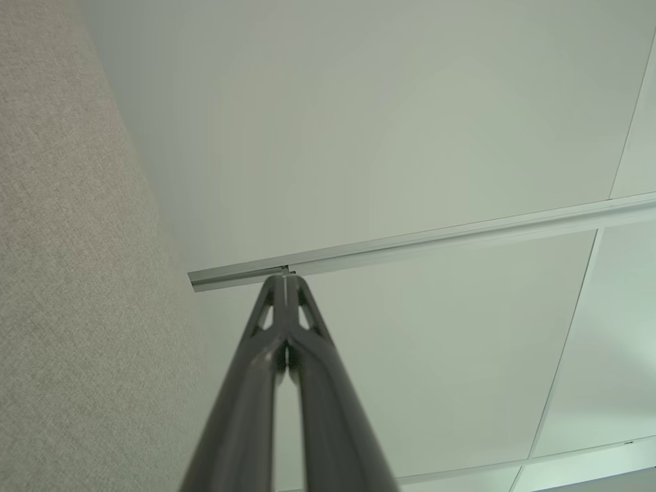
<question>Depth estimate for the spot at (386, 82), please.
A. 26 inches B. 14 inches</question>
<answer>A</answer>
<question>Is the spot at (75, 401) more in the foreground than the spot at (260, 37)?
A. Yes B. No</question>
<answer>A</answer>
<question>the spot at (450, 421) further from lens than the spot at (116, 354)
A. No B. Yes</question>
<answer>B</answer>
